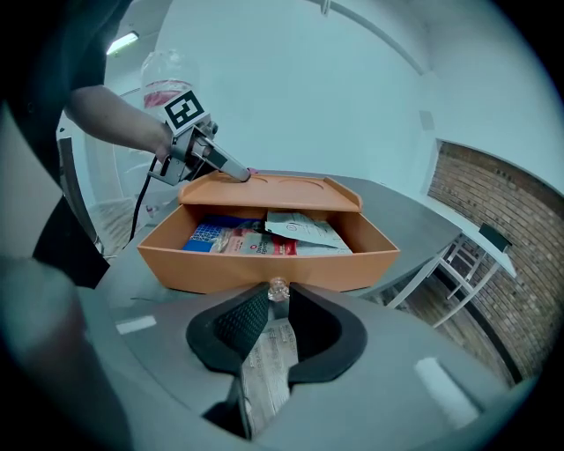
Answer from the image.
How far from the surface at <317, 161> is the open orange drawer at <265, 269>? 85.6 cm
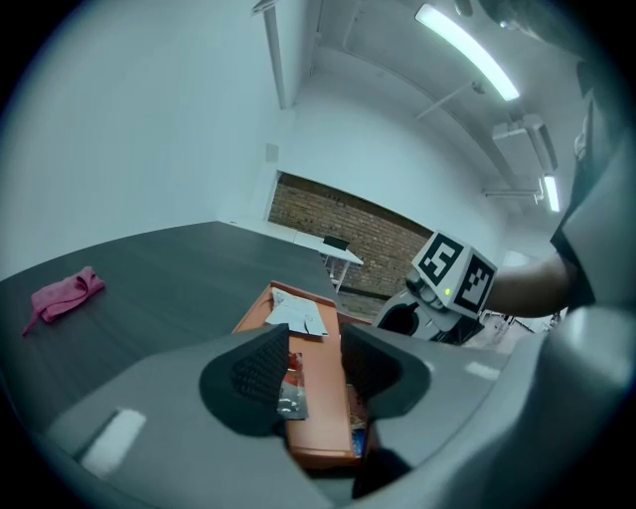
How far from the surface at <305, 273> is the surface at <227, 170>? 87.5 cm
